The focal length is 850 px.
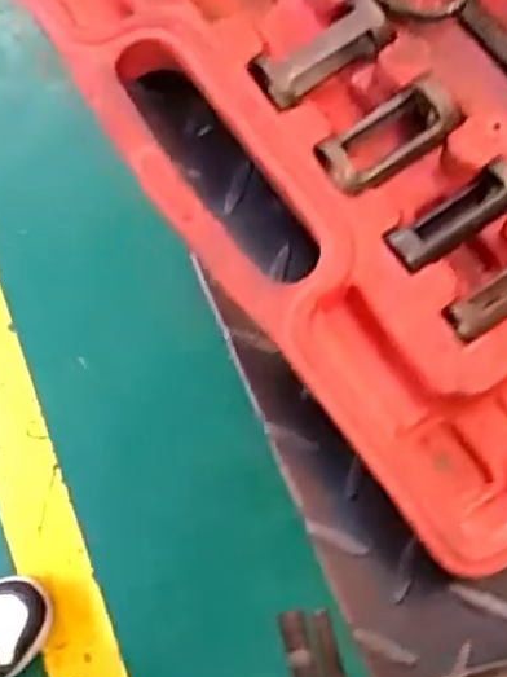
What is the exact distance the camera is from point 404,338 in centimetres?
29.0

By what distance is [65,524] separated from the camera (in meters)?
1.051

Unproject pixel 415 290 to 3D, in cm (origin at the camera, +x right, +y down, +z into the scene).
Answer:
(5.6, -1.6, 29.3)

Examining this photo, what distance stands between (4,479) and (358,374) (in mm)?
868

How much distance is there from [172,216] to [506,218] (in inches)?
4.61

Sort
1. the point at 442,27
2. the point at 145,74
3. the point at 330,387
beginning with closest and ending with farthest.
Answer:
1. the point at 330,387
2. the point at 442,27
3. the point at 145,74

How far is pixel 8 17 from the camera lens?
1.259 meters

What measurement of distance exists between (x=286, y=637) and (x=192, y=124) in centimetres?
21.9

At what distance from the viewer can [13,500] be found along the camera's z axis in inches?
41.69

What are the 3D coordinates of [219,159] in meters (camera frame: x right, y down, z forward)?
(-0.013, -0.072, 0.357)

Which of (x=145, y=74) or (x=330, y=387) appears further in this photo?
(x=145, y=74)

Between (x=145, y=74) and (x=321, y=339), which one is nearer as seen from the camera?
(x=321, y=339)

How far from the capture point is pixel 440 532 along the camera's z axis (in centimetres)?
26.4

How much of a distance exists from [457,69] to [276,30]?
7.3cm

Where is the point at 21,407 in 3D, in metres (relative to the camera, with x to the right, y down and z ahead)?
(-0.284, 0.086, 1.078)

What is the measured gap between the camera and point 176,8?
0.336m

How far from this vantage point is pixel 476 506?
28.8 centimetres

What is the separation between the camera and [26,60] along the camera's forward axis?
48.77 inches

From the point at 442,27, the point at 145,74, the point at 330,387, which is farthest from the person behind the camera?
the point at 145,74

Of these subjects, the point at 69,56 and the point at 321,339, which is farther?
the point at 69,56

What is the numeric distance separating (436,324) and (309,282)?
0.150 feet

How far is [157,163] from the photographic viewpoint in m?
0.309

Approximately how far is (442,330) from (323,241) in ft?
0.170
